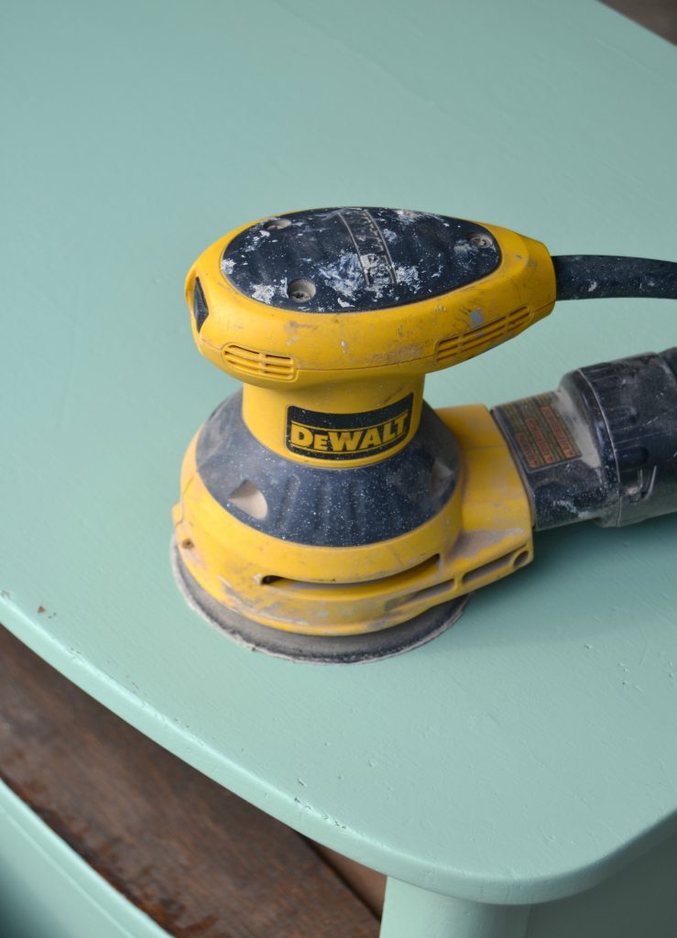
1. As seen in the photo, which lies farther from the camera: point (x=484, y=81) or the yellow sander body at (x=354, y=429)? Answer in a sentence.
Depth comparison of point (x=484, y=81) and the yellow sander body at (x=354, y=429): the farther is point (x=484, y=81).
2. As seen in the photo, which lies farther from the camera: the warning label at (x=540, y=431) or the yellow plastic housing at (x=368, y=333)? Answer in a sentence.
Depth comparison of the warning label at (x=540, y=431) and the yellow plastic housing at (x=368, y=333): the farther is the warning label.
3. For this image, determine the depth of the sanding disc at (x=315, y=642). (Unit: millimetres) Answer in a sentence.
From the viewpoint of this photo, the sanding disc at (x=315, y=642) is 787 millimetres away.
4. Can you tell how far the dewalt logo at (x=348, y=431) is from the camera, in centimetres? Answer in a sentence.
The dewalt logo at (x=348, y=431) has a depth from the camera of 74.7 centimetres.
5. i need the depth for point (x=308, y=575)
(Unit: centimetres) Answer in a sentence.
In camera coordinates, point (x=308, y=575) has a depth of 75.9 centimetres.
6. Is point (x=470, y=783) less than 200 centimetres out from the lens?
Yes.
